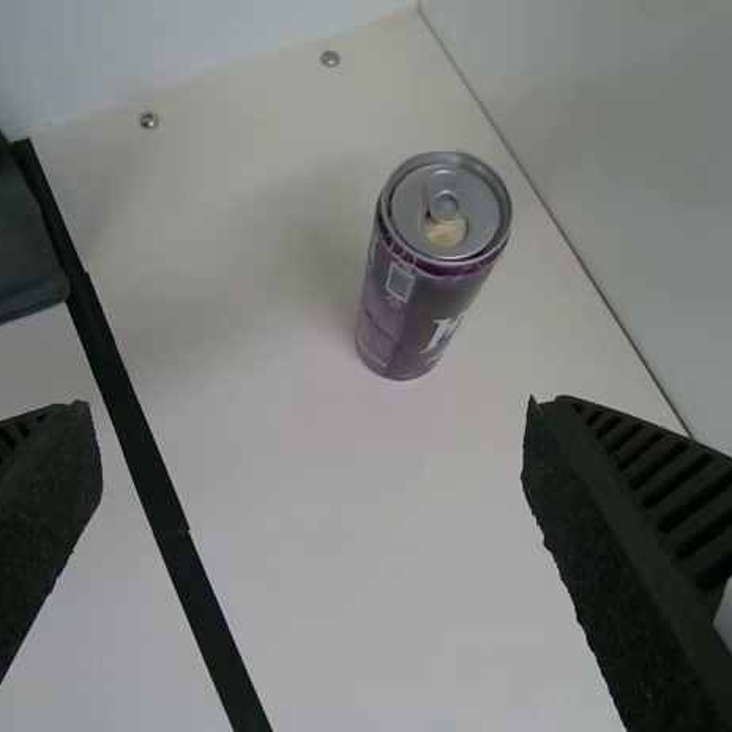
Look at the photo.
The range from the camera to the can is 25.2 centimetres.
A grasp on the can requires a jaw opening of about 5.5 centimetres.
